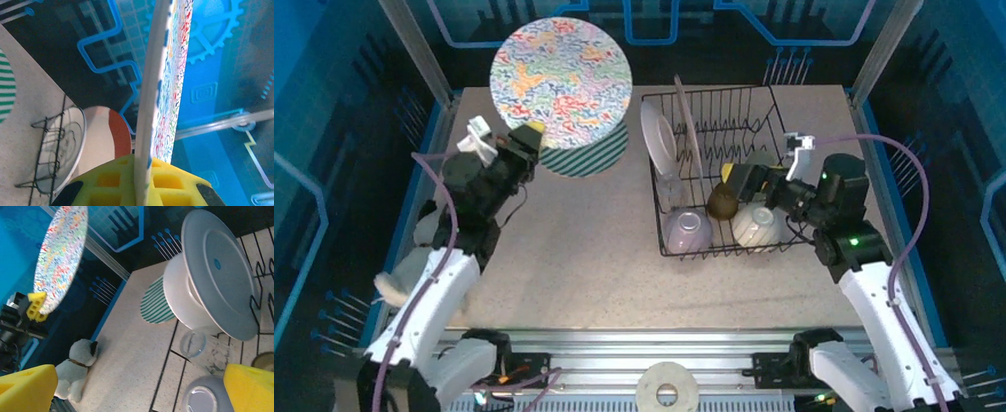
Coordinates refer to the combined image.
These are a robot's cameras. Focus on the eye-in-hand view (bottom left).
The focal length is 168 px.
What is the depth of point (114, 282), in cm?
97.7
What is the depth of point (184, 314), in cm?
33.6
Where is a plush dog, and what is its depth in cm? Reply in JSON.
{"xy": [79, 371], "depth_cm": 64.9}
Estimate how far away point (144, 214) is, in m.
0.605
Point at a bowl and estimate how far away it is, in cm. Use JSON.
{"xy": [205, 399], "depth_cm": 25.4}
